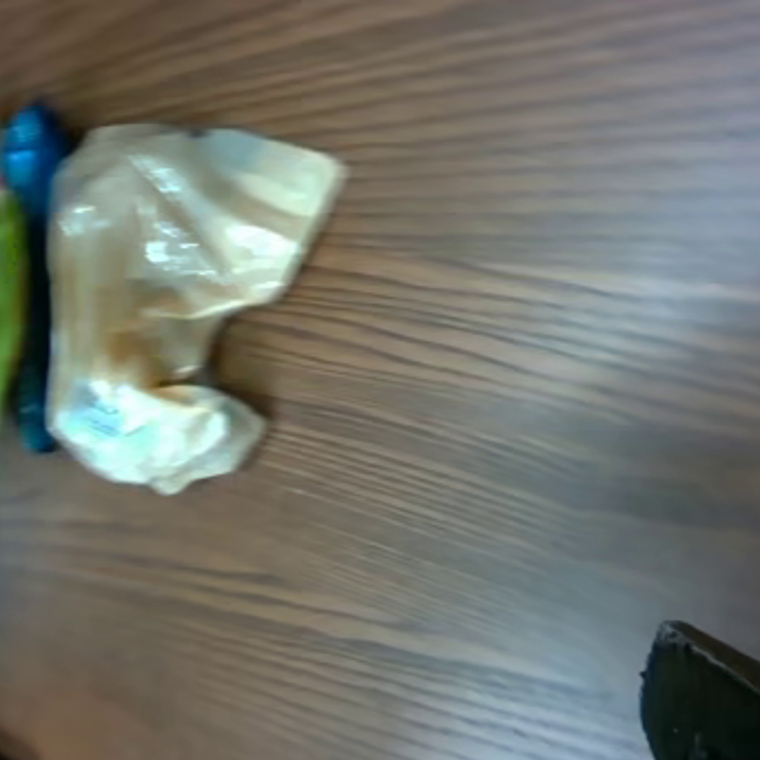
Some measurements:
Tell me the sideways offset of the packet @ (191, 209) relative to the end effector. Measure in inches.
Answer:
1.9in left
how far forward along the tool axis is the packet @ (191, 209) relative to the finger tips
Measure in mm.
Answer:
Approx. 259mm
